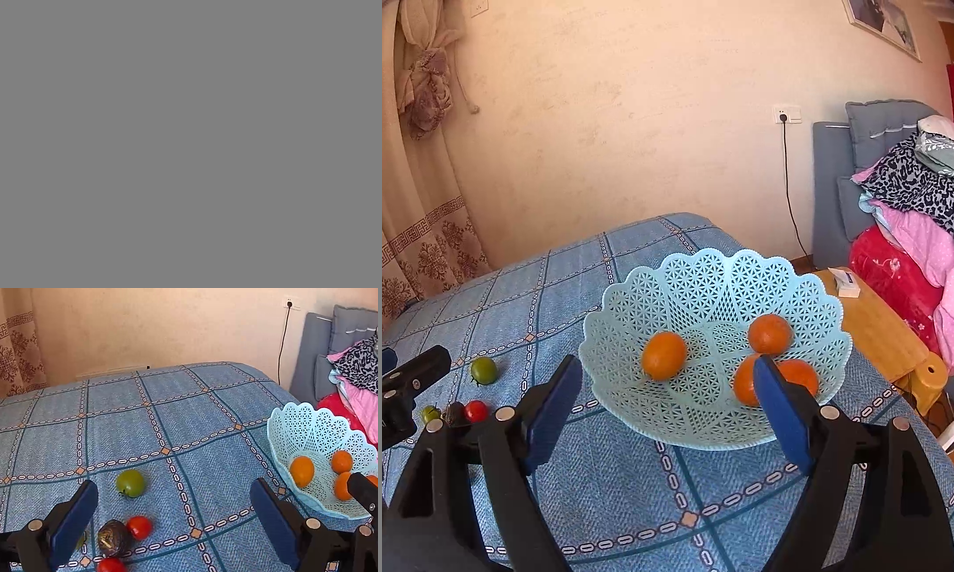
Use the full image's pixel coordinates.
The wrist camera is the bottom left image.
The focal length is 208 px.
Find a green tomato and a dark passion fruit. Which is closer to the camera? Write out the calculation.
Green tomato: at (130, 483), depth ≈ 22.8 cm
Dark passion fruit: at (112, 537), depth ≈ 17.2 cm
Depths: 17.2 < 22.8
Closer: dark passion fruit
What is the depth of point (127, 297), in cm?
87.2
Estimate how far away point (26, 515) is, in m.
0.195
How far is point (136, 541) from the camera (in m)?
0.196
